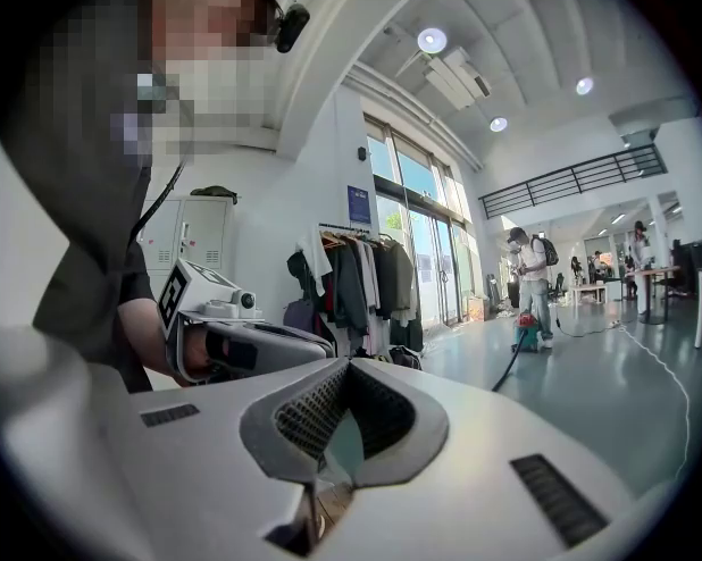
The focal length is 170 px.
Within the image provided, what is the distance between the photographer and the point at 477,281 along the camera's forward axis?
3933mm

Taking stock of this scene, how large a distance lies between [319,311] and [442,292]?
2752 mm

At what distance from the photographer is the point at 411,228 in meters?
2.859

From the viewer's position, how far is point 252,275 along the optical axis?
129.2cm

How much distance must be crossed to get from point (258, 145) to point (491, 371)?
3.275 m

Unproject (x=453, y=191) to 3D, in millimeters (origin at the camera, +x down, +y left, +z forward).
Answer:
(-2594, -3004, 4175)

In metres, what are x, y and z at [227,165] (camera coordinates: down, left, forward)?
(-1.059, 1.148, 1.190)

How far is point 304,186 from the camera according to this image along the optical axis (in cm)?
159.1

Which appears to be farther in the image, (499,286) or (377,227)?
(499,286)

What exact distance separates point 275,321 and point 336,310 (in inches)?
21.55

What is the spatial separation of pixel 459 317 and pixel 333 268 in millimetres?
3564

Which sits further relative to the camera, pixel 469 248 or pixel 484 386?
pixel 469 248

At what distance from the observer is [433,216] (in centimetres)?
331.1

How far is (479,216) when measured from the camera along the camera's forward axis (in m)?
4.336

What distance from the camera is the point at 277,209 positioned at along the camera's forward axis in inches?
56.55

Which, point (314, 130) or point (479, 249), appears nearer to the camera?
point (314, 130)

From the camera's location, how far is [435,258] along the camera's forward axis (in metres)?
3.201
